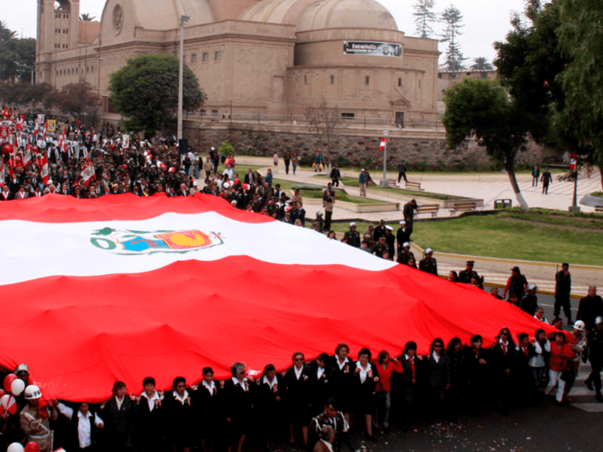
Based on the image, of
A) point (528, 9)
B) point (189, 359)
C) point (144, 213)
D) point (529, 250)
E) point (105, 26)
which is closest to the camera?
point (189, 359)

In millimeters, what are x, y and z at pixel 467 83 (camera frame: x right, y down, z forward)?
(7322, -6285, 33777)

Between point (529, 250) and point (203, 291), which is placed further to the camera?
point (529, 250)

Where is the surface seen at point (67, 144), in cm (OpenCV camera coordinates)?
(-1091, -382, 3486)

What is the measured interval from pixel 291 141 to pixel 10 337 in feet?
139

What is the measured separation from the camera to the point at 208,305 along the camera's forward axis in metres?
12.9

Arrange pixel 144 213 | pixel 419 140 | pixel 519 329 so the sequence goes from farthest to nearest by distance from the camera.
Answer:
pixel 419 140 → pixel 144 213 → pixel 519 329

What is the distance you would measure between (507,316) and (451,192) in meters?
27.3

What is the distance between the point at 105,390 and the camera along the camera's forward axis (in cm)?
989

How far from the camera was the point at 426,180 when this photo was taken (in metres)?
46.7

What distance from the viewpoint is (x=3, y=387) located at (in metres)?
9.80

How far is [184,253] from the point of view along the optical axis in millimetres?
16521

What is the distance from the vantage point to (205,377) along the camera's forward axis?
10155 mm

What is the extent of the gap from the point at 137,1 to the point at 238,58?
50.4 ft

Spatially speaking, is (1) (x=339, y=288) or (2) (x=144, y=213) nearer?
(1) (x=339, y=288)

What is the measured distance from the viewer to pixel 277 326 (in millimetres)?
12373

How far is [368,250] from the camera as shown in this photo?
64.2ft

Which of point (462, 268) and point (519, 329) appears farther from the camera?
point (462, 268)

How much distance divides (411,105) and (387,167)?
37.0 ft

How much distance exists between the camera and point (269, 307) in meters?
13.2

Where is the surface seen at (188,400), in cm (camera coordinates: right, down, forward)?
(-147, 228, 986)

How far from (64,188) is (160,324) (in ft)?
52.4

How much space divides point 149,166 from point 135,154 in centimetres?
293
